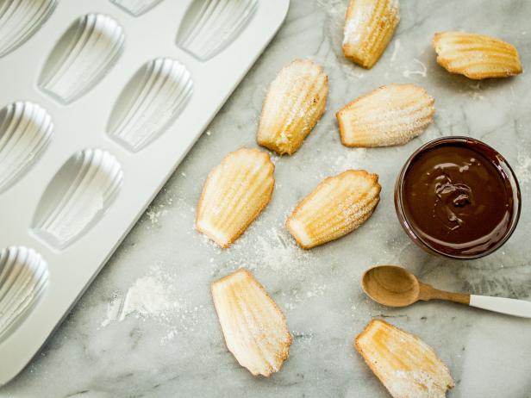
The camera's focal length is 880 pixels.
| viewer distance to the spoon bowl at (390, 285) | 620 millimetres |
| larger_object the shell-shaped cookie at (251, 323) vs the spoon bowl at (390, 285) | the shell-shaped cookie |
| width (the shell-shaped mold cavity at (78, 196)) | 44 millimetres |
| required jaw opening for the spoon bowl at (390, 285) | 29 millimetres |
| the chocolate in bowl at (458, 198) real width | 81 millimetres |
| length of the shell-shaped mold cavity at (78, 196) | 77 millimetres |
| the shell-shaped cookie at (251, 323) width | 43 millimetres |
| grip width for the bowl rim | 84 millimetres |
